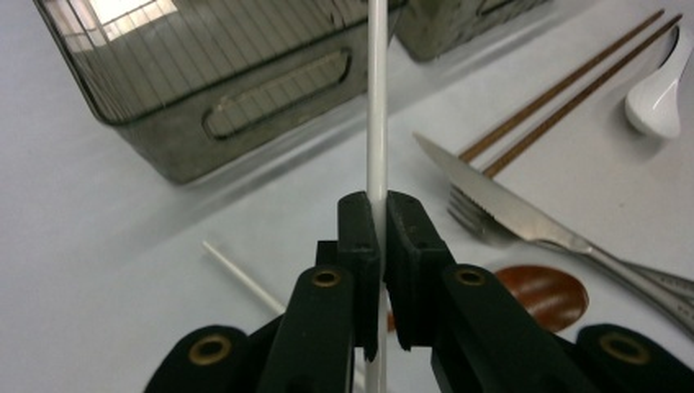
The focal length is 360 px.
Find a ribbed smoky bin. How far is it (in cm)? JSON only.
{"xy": [203, 89], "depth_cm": 14.7}
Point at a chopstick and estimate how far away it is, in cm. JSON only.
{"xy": [500, 164], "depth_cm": 23.9}
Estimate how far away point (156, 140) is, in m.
0.15
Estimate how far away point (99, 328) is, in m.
0.18
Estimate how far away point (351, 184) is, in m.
0.23
